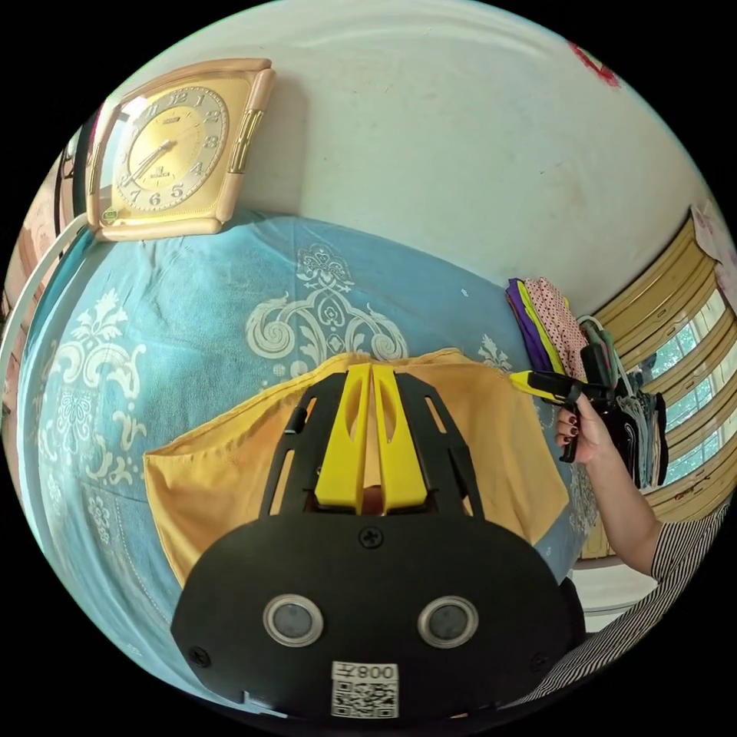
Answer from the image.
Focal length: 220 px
**How far is the surface at (x=482, y=358) from me, looking through this camera? Tell me briefly.**
Maybe 17.7 inches.

**Based on this photo, what's the distance between the surface at (x=228, y=432) and the surface at (x=255, y=471)? Tell me briefly.**
Around 2.1 inches, point to point.

**So how far away from us is the surface at (x=520, y=454) in this picture? Answer in a sentence.**
Its depth is about 14.0 inches.

**Does the gap between the lens and the surface at (x=255, y=471) exceed 10 inches? (Y/N)**
N

**i need the depth for the surface at (x=312, y=344)
Tell me briefly.**
Somewhere near 11.5 inches.

